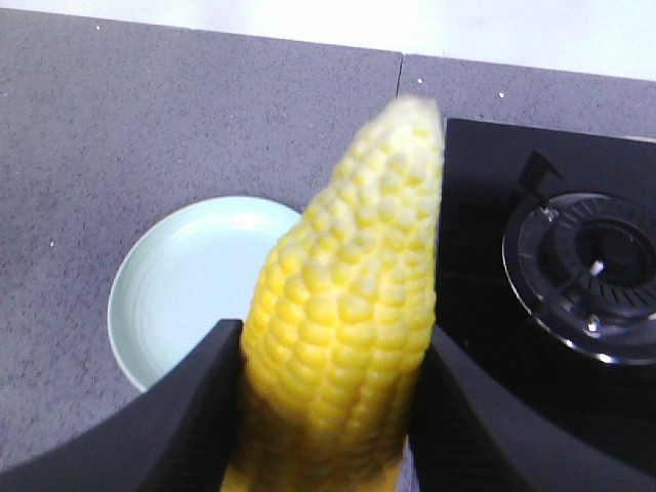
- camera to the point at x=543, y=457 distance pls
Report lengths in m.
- 0.066 metres.
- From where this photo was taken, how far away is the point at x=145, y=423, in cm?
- 7.3 centimetres.
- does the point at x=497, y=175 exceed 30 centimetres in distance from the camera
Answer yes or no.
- Yes.
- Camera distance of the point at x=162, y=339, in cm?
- 43.6 centimetres.
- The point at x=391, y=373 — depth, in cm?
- 9.7 centimetres.
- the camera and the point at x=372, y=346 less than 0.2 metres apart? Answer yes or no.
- Yes.
